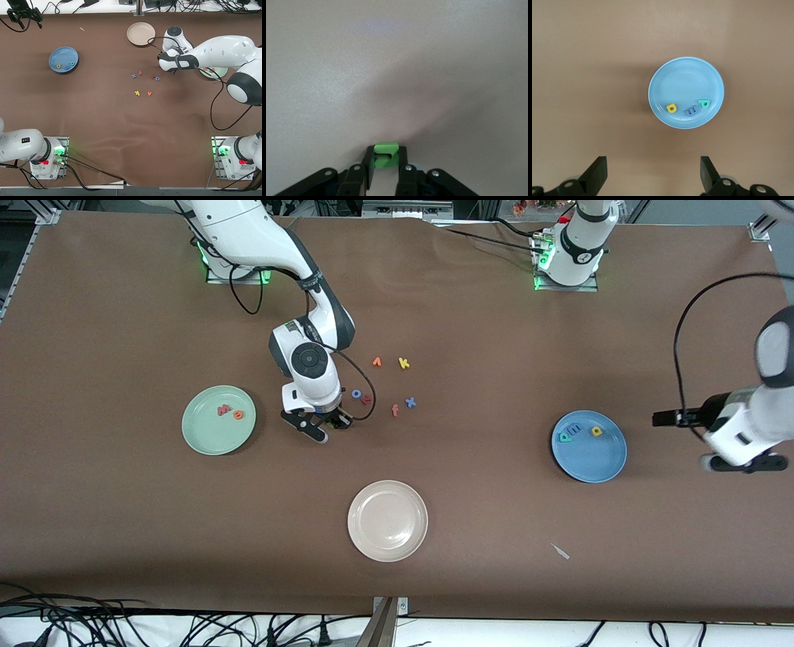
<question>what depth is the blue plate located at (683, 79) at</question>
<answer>Approximately 16.6 inches.</answer>
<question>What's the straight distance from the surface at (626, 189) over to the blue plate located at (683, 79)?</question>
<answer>Approximately 17.2 inches.</answer>
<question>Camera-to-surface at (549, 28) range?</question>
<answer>Approximately 15.3 inches.</answer>
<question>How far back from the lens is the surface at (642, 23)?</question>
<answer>Approximately 15.1 inches.</answer>
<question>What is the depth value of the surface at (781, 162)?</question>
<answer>Approximately 20.1 inches.</answer>
